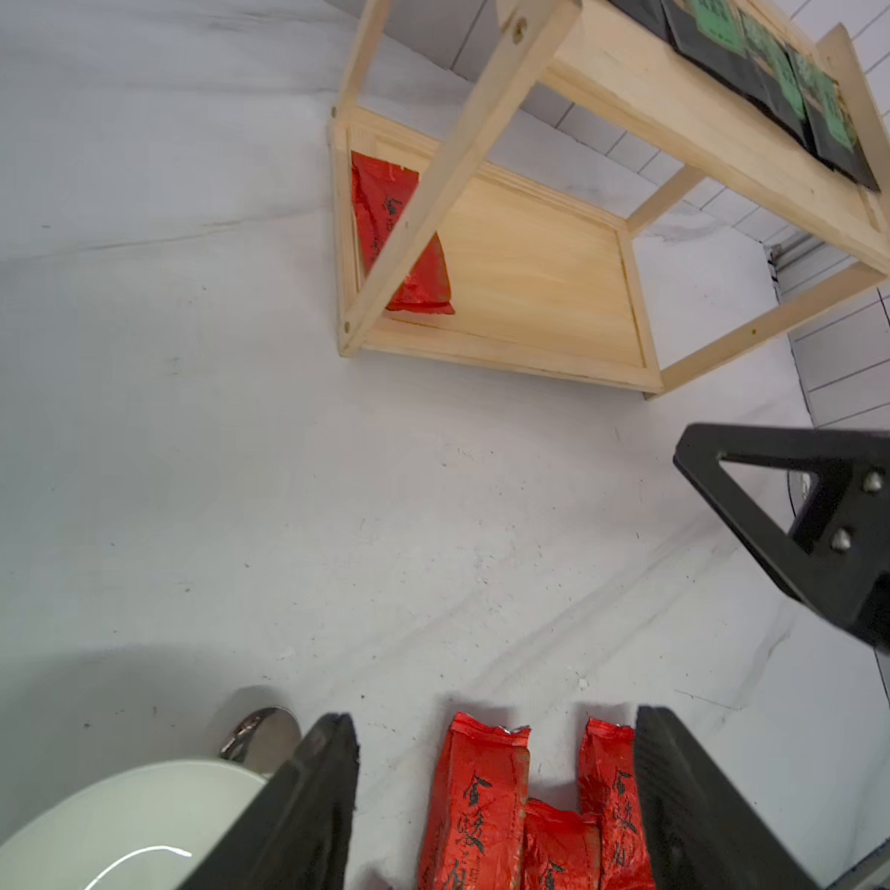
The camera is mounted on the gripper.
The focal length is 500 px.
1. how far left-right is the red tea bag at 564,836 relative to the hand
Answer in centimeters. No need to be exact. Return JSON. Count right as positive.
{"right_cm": 5}
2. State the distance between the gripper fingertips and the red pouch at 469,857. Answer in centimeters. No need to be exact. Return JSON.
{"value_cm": 22}
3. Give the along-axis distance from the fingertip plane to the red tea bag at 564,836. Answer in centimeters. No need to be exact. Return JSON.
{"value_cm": 10}
